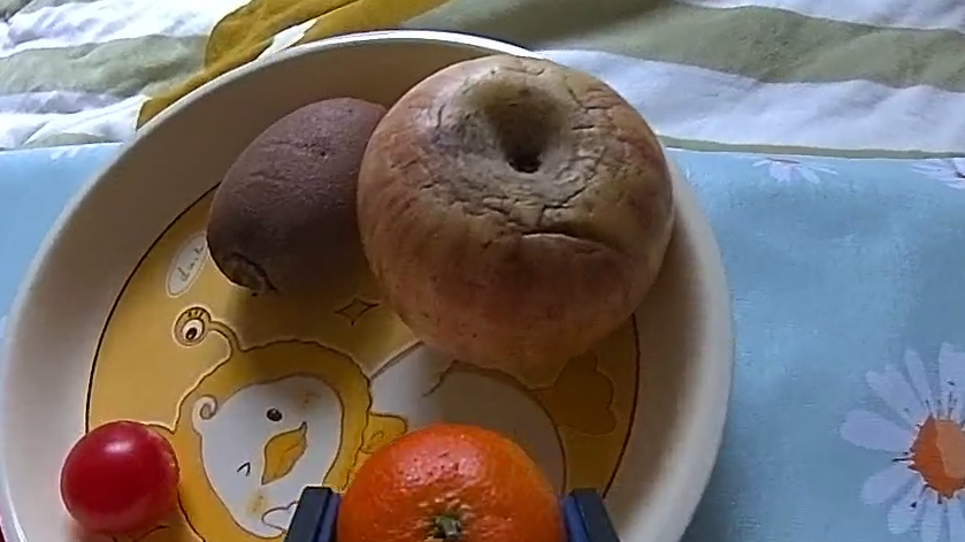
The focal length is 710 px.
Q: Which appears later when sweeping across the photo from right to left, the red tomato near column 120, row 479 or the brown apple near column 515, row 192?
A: the red tomato
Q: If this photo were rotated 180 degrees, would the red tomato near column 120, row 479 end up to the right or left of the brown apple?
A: right
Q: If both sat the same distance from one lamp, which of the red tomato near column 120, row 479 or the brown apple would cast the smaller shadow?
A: the red tomato
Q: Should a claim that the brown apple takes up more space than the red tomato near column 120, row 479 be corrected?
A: no
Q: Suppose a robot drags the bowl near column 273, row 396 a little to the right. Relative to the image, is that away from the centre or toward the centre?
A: toward the centre
